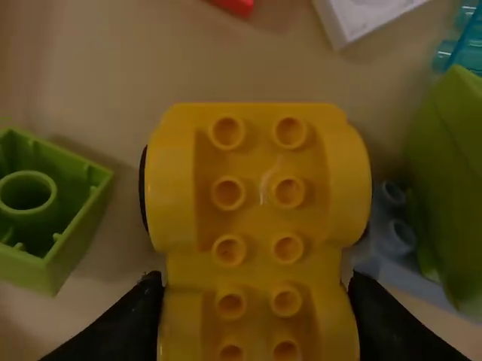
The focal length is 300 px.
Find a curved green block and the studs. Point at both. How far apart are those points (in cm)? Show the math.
Curved green block: at (459, 173), depth ≈ 7.5 cm
Studs: at (288, 192), depth ≈ 6.6 cm
Gap across the image ≈ 4.6 cm
Depth gap = 7.5 - 6.6 = 0.9 cm
Total distance = sqrt(gap across the image^2 + depth gap^2) = sqrt(4.6^2 + 0.9^2) = 4.7 cm
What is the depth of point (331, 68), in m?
0.101
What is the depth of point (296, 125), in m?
0.065
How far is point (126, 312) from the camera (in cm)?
6.6
